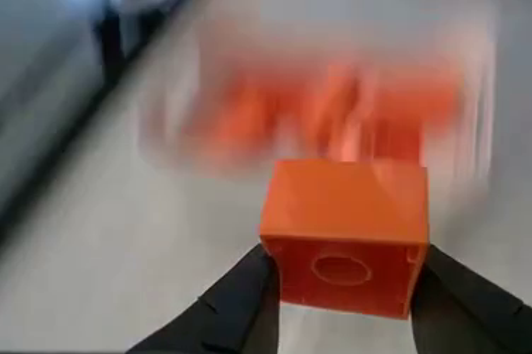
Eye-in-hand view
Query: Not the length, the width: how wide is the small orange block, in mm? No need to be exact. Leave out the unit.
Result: 32
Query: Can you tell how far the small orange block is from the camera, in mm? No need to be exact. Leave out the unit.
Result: 89
